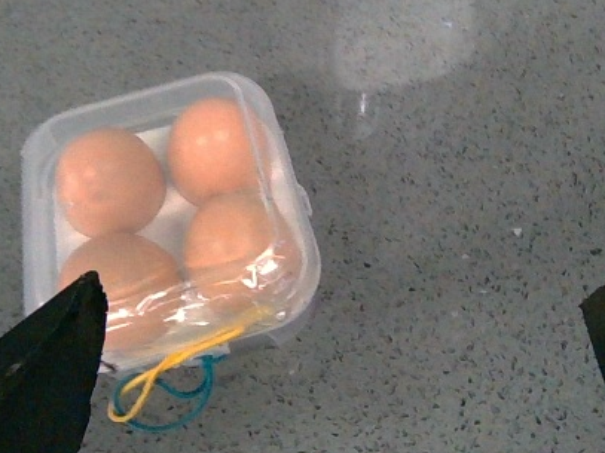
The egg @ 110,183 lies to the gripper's left.
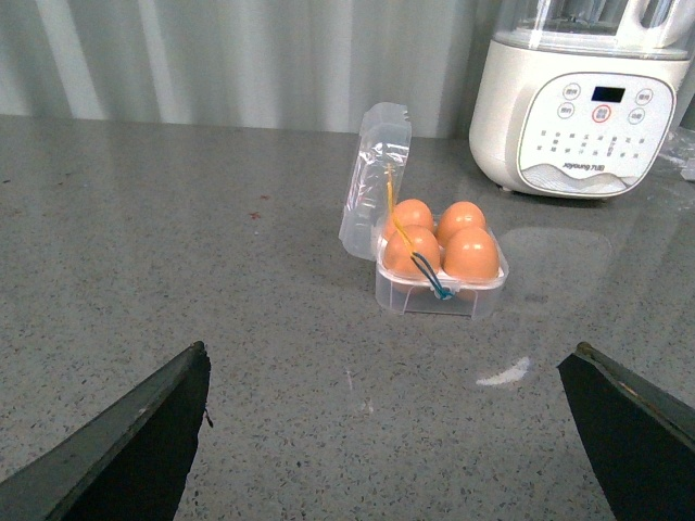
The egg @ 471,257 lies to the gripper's right.
